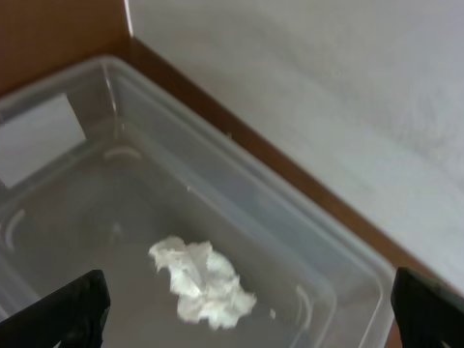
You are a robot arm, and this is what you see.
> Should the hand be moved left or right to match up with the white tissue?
left
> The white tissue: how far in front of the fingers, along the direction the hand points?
5.1 inches
